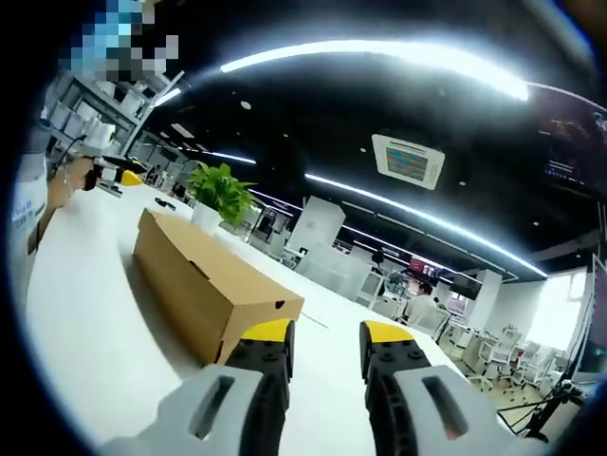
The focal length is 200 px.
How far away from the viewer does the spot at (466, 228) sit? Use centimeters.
322.6 centimeters

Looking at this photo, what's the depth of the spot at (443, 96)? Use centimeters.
132.0 centimeters

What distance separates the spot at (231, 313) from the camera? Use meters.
0.144 meters

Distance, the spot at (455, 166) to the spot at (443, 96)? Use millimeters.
1072 millimeters

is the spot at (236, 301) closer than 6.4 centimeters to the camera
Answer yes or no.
no

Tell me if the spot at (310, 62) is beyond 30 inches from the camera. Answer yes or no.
yes

